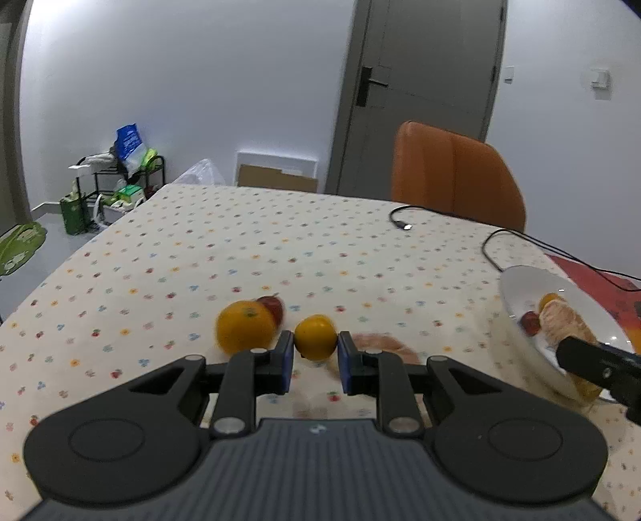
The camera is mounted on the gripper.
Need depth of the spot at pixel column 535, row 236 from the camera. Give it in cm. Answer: It's roughly 104.3 centimeters from the lens.
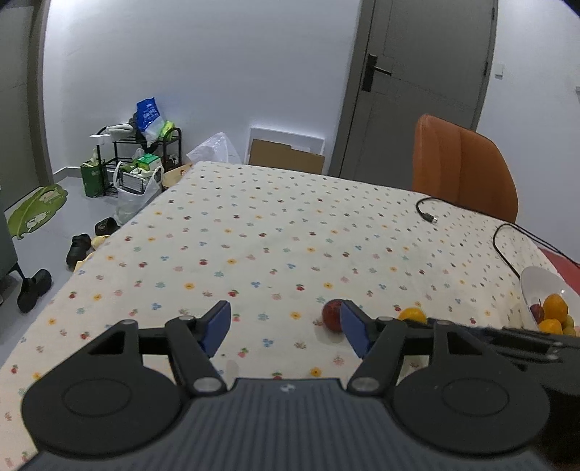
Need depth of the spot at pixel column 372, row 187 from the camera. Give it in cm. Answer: It's roughly 44.5 centimeters from the lens.
